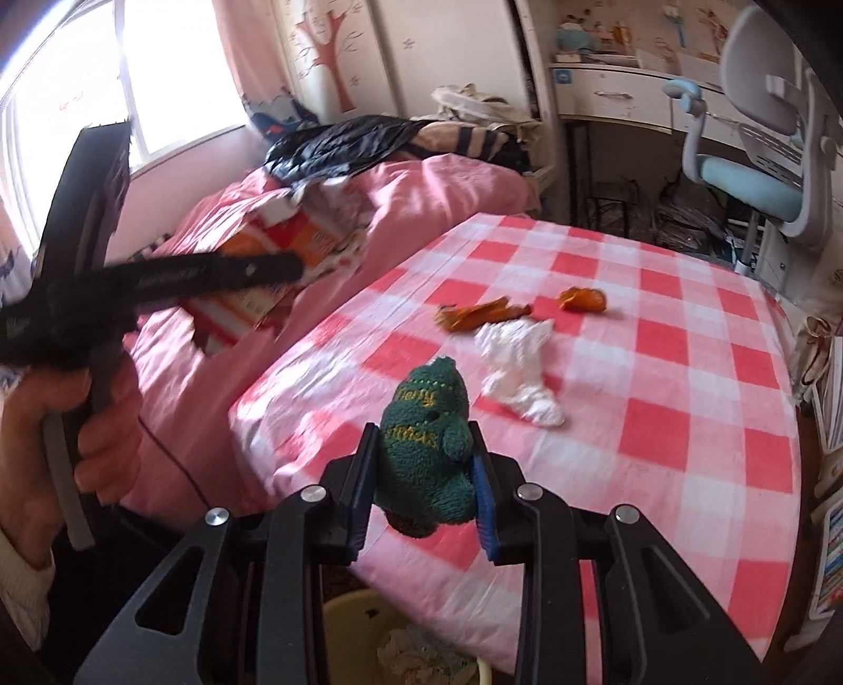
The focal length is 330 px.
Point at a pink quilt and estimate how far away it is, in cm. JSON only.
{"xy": [188, 389], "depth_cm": 27.4}
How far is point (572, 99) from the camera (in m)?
0.739
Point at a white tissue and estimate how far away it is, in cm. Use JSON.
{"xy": [510, 345], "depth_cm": 23.0}
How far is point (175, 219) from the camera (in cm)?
101.8
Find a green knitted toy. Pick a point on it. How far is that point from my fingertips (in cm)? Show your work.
Where the fingertips would meet: pixel (424, 443), depth ≈ 12.9 cm
Green knitted toy: pixel (425, 488), depth ≈ 9.5 cm
Forward = object depth - fingertip depth = 9.5 - 12.9 = -3.4 cm
Right of the fingertips ≈ 0.0 cm
Down from the fingertips ≈ 0.5 cm
Straight-line distance = sqrt(forward^2 + right^2 + down^2) = sqrt((-3.4)^2 + 0.0^2 + 0.5^2) = 3.4 cm
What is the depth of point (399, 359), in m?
0.290
